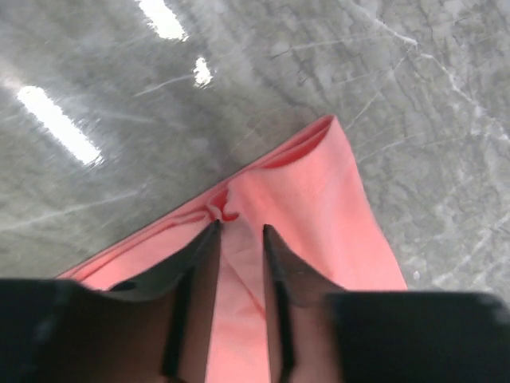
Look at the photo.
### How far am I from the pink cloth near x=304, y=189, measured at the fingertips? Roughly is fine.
I estimate 5 centimetres.

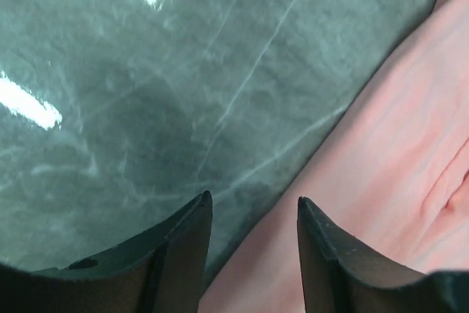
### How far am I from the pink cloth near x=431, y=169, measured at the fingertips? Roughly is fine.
I estimate 14 centimetres.

